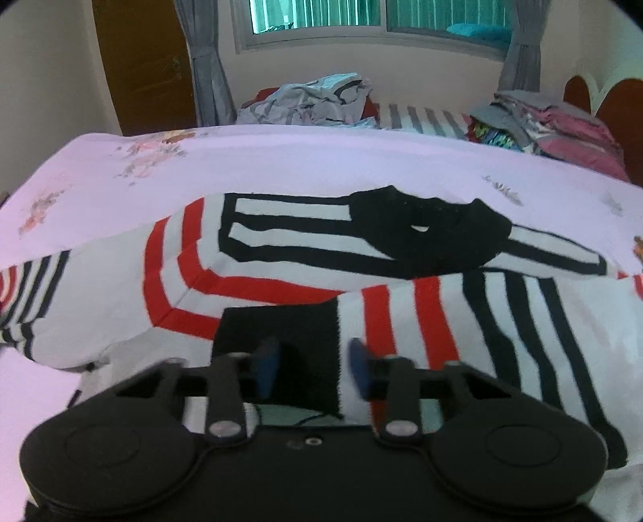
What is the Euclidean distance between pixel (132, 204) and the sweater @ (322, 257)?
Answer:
Roughly 267 millimeters in a straight line.
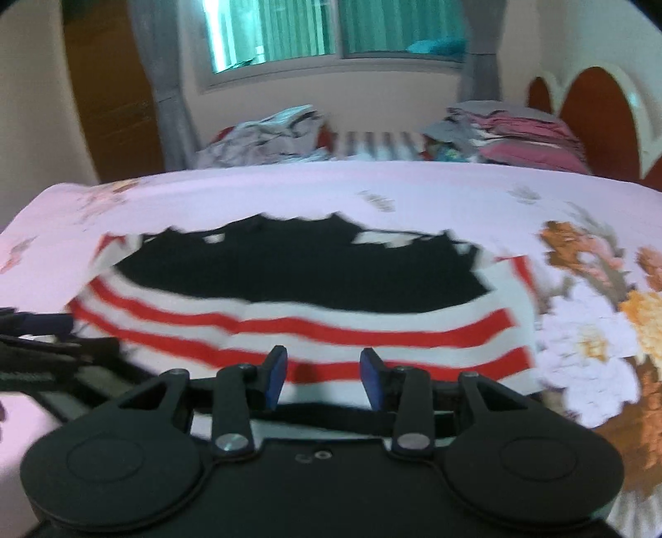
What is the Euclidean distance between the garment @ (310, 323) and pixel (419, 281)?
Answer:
Roughly 101 millimeters in a straight line.
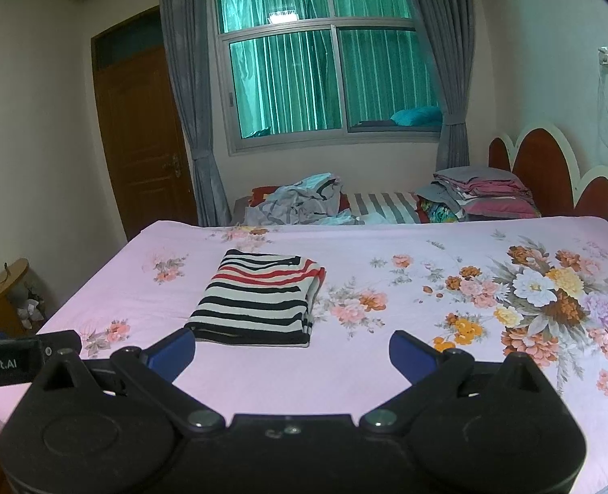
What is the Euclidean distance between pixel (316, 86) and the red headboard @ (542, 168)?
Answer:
Roughly 1681 millimeters in a straight line.
